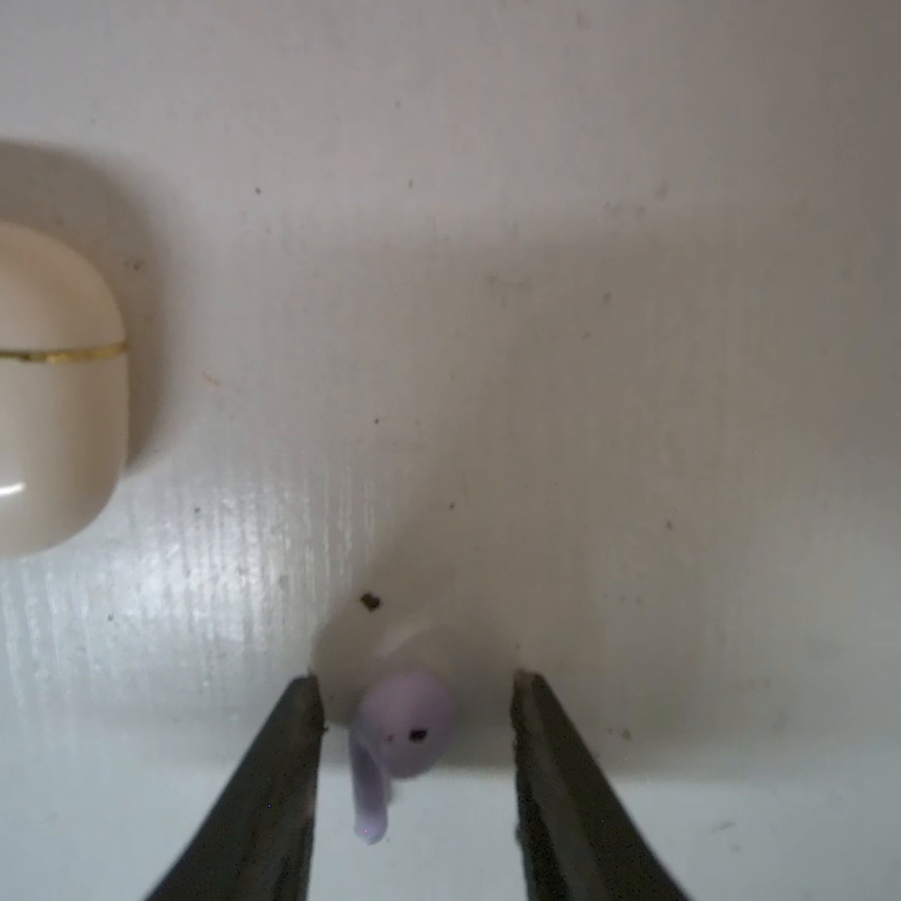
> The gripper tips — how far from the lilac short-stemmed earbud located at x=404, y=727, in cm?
0.3
